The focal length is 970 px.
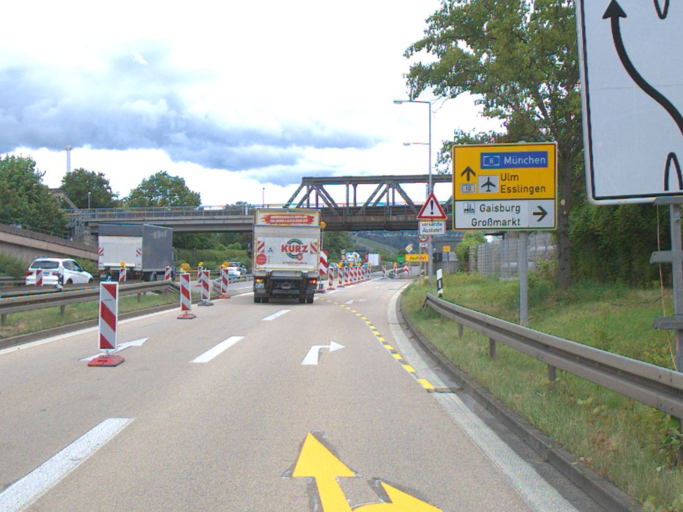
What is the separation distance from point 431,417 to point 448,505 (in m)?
3.86

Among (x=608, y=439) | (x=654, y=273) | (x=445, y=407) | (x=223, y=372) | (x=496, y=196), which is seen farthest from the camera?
(x=654, y=273)

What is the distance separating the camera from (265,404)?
11.2 m

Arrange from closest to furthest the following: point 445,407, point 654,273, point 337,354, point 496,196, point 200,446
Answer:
1. point 200,446
2. point 445,407
3. point 337,354
4. point 496,196
5. point 654,273

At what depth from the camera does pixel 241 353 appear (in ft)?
57.9

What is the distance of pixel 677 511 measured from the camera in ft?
17.6

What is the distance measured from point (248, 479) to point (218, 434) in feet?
6.73

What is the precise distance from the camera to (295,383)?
1323 centimetres

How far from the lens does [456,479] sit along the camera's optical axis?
7351 mm

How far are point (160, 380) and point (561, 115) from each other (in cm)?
2036

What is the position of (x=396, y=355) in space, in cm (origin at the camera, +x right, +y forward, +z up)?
(99, 1755, -171)

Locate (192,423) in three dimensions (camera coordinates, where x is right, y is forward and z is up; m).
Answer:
(-1.52, 9.84, -1.63)

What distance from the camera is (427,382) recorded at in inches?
534

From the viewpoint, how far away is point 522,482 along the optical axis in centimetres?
731

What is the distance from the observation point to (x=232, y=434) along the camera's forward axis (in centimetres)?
923

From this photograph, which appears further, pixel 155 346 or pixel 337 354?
pixel 155 346

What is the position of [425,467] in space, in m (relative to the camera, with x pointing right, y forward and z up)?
(0.68, 7.80, -1.63)

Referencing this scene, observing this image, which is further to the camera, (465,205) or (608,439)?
(465,205)

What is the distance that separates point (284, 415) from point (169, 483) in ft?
11.2

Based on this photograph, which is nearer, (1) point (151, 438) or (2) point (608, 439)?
(2) point (608, 439)

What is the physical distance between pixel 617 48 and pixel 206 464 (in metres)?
4.40

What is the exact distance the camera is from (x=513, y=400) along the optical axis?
10492 mm

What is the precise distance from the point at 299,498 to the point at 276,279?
99.4ft
